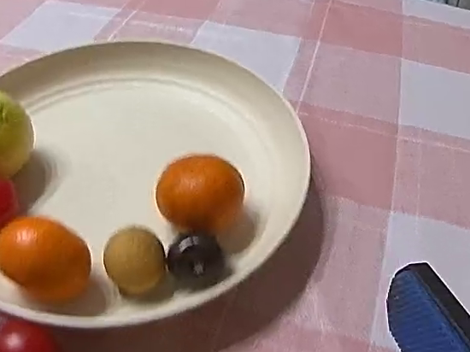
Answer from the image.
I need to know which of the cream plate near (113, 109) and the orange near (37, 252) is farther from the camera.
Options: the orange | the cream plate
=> the cream plate
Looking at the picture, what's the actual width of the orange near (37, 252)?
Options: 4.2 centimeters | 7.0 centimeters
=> 4.2 centimeters
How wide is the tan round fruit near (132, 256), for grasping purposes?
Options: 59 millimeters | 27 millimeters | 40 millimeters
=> 27 millimeters
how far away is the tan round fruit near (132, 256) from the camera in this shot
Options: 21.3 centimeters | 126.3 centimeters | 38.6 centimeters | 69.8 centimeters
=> 21.3 centimeters
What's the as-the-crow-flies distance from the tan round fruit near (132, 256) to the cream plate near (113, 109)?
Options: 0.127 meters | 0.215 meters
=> 0.127 meters
